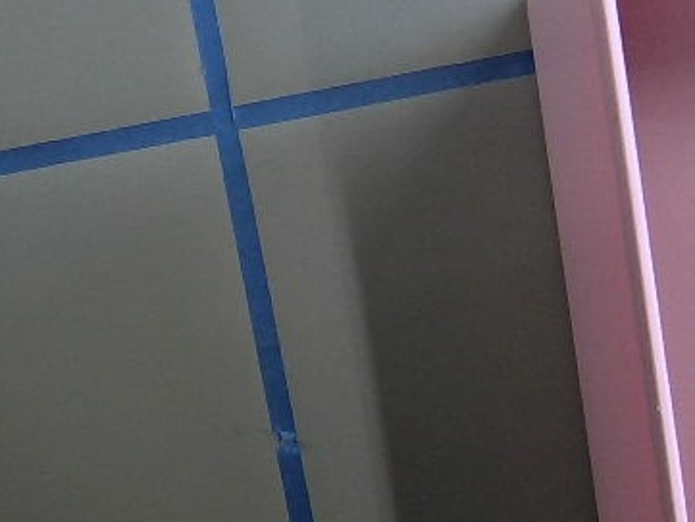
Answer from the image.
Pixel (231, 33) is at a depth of 14.5 inches.
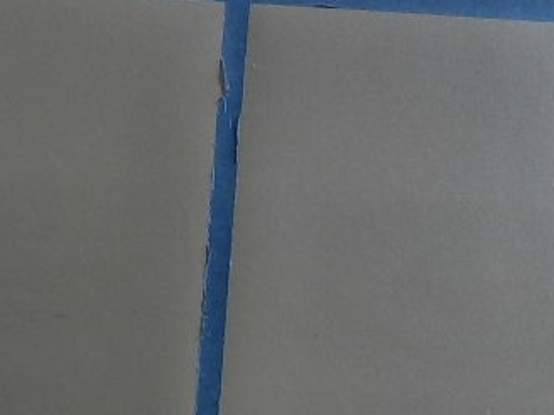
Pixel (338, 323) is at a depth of 12.5 inches.
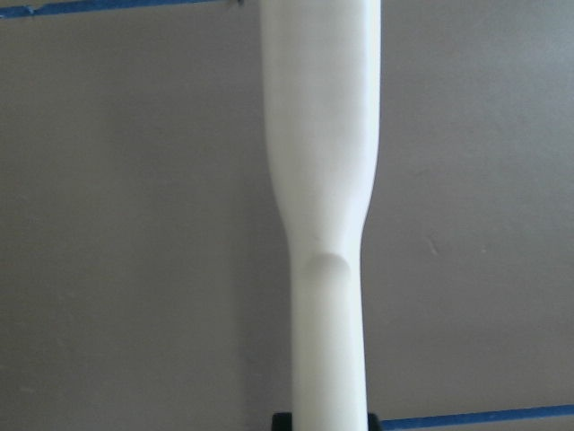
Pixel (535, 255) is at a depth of 14.9 inches.
